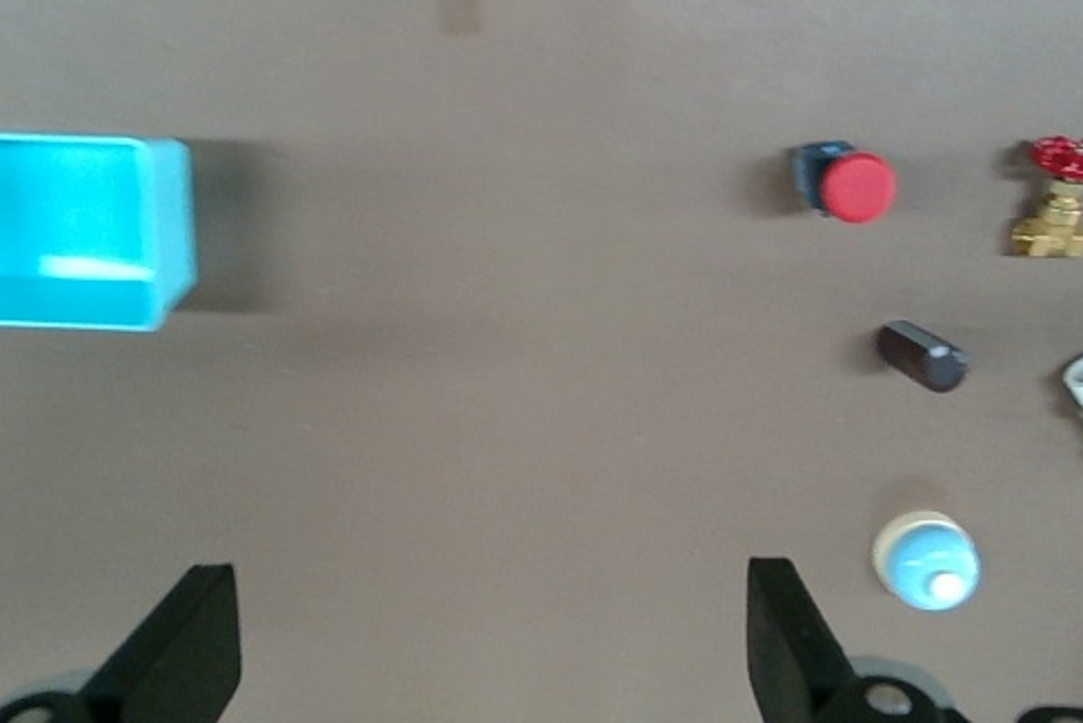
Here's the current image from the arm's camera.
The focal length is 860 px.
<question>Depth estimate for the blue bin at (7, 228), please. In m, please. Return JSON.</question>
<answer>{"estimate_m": 0.536}</answer>
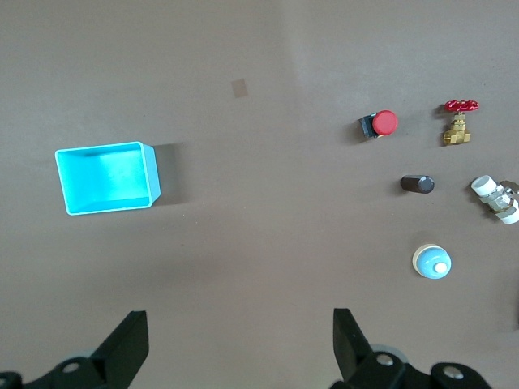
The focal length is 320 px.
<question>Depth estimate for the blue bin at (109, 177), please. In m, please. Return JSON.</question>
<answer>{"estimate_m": 0.575}</answer>
